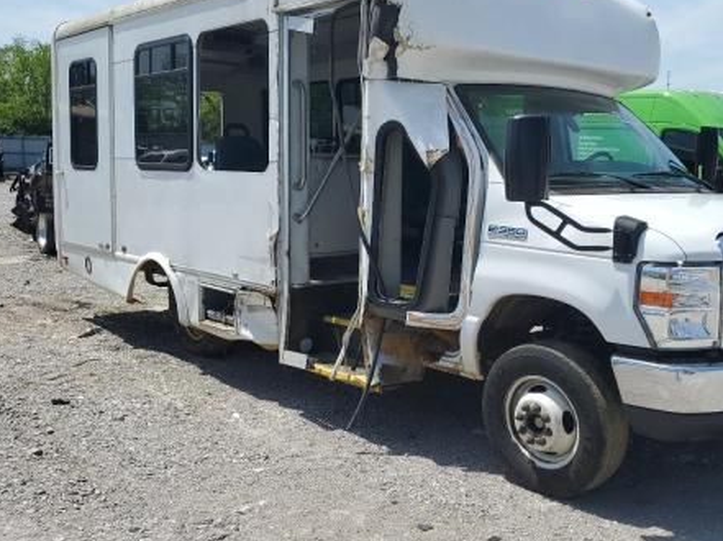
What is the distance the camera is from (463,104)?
5.47 meters

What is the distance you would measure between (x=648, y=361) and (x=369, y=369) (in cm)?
196

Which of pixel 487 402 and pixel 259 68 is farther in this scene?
pixel 259 68

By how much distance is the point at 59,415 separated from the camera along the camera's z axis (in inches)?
257

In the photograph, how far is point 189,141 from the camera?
7333 millimetres

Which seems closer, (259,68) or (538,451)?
(538,451)

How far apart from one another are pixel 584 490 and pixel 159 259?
167 inches

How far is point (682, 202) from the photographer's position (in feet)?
16.7

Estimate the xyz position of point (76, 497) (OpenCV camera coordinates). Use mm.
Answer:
(-1519, 1211, 5094)

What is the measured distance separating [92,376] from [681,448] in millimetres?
4549

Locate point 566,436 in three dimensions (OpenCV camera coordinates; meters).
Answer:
(1.07, 0.87, 4.87)

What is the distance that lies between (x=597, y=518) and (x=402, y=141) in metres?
2.45

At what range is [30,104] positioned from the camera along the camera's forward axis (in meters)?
67.6

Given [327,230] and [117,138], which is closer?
[327,230]

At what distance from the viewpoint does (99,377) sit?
24.9 ft

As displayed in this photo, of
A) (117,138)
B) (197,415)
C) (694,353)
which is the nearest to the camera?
(694,353)

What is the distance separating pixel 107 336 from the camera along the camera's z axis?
9.19 meters

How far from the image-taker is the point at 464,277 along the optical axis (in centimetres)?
532

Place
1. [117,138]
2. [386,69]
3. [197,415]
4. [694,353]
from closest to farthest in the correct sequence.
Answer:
[694,353], [386,69], [197,415], [117,138]

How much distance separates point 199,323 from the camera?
24.3ft

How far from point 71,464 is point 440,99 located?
120 inches

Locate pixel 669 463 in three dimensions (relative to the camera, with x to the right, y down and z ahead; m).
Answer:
(1.88, 1.17, 5.63)

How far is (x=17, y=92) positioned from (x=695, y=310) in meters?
71.2
